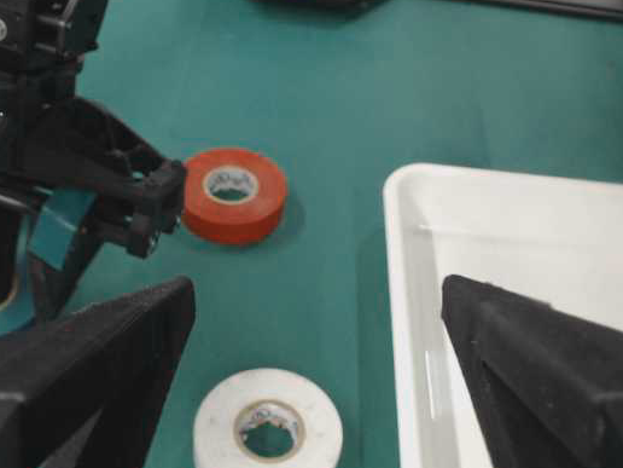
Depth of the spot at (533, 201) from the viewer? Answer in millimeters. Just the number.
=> 526
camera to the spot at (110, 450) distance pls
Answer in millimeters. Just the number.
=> 122
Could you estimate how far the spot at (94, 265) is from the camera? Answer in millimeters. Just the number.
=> 481
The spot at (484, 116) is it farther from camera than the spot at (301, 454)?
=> yes
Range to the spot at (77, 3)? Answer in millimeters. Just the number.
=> 349
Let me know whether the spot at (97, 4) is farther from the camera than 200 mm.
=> yes
